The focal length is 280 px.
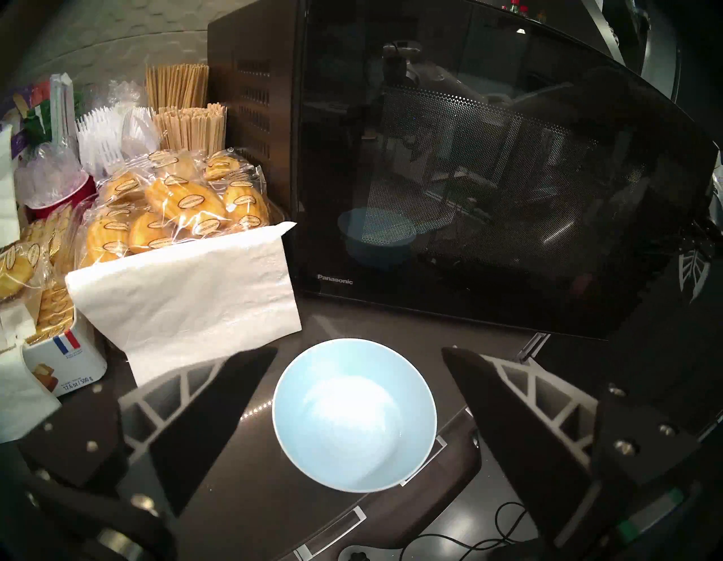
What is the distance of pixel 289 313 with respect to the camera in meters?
0.277

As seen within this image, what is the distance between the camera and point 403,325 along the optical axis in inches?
12.66

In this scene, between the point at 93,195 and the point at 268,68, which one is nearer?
the point at 268,68

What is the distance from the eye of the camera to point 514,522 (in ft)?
2.414

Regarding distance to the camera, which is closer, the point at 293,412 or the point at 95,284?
the point at 95,284

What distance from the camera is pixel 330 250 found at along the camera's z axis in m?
0.298

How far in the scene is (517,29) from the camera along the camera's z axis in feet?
0.543

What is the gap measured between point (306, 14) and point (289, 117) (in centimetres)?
8.3

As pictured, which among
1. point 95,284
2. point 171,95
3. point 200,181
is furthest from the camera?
point 171,95

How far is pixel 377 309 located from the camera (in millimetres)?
336

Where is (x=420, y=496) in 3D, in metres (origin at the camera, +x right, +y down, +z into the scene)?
(0.206, 0.747, 0.850)

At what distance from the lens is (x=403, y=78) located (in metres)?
0.199

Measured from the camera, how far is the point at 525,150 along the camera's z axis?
0.226 meters

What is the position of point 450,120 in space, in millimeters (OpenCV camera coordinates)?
(76, -132, 218)

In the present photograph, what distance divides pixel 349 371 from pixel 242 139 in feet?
1.040

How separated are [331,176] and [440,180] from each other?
3.96 inches

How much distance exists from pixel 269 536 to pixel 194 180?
0.304 metres

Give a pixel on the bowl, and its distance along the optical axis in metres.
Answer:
[354,415], 0.230 metres
